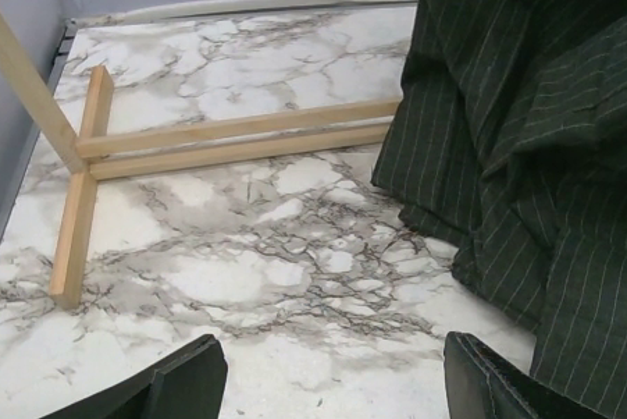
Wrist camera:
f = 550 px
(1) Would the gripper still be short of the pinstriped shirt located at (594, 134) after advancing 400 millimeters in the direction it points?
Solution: No
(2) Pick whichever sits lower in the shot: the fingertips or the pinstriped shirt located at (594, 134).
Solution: The fingertips
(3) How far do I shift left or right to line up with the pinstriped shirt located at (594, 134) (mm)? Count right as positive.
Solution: +145
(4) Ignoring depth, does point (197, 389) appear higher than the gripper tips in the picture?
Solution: No
